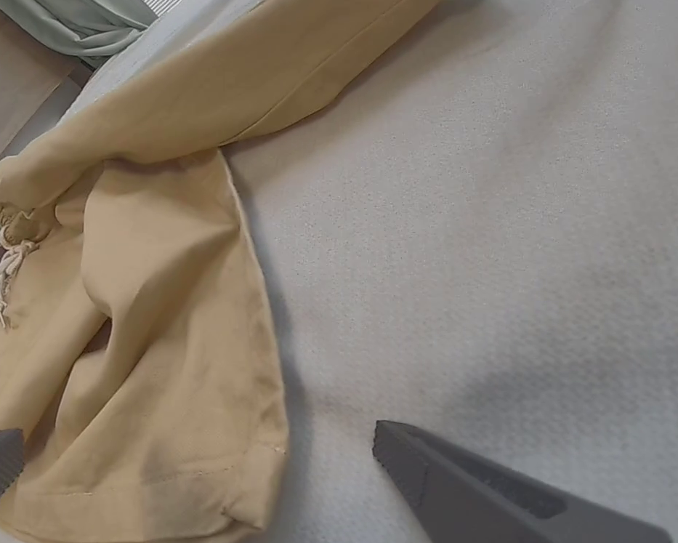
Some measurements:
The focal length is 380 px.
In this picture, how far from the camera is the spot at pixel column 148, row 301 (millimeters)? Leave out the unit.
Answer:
127
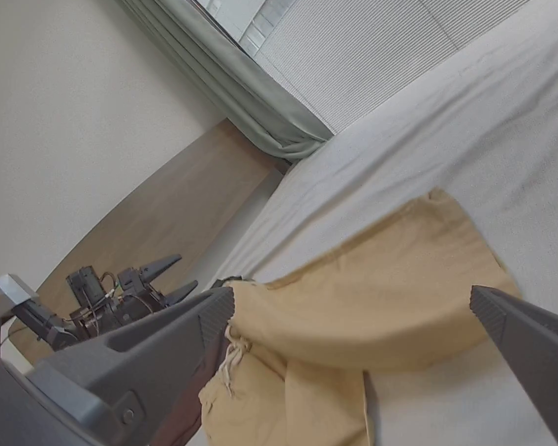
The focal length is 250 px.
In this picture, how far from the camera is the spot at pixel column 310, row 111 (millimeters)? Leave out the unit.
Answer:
1232
